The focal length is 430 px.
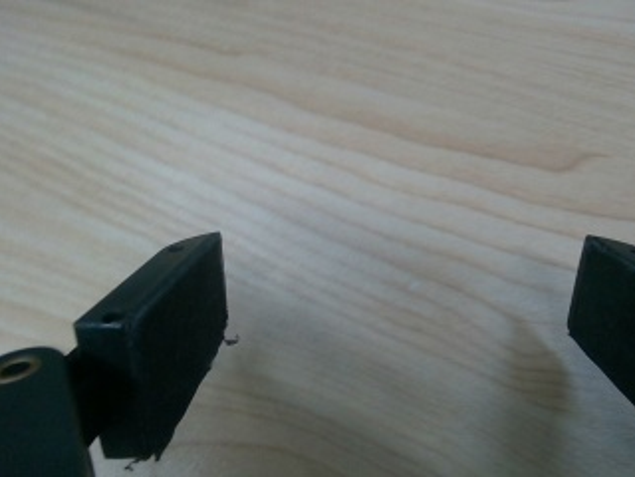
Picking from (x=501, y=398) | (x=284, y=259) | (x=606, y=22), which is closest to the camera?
(x=501, y=398)

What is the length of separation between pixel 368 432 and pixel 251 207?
0.236 feet

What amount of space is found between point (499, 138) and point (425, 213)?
0.041 meters

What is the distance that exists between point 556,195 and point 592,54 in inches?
2.87

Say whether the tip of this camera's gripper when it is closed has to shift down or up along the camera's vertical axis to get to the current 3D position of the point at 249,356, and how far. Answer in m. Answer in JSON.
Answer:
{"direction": "down", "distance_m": 0.023}

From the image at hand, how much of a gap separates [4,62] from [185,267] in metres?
0.160

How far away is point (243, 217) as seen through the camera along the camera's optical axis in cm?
13.2

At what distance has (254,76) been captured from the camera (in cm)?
16.4

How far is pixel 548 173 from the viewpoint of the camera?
13.1 cm

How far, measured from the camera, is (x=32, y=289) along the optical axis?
0.126m

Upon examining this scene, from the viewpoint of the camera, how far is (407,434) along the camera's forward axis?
98 millimetres

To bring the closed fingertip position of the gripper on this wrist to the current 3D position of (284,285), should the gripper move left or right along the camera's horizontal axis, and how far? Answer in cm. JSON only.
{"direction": "left", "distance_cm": 2.7}

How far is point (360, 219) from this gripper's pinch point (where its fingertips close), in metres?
0.022

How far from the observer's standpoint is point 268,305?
117 millimetres

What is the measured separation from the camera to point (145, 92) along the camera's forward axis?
164mm

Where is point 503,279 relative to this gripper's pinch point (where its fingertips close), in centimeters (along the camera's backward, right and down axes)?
(-0.4, 3.3, 0.5)

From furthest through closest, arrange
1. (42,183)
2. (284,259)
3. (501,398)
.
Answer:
(42,183) > (284,259) > (501,398)

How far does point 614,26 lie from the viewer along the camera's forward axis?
0.539ft

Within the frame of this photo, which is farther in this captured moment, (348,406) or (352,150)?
(352,150)

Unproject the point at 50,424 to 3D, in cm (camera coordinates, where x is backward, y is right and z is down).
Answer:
(-5.2, -3.0, 2.1)

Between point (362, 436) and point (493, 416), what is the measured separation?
0.031 metres

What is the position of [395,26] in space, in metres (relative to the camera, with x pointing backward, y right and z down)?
(-0.174, 0.032, -0.086)

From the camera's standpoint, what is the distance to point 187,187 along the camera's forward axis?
14.0 centimetres

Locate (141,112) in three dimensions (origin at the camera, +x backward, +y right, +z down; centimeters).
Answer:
(-15.9, -6.2, -4.5)

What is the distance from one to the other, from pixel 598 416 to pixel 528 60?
0.127 metres

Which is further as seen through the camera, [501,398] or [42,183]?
[42,183]
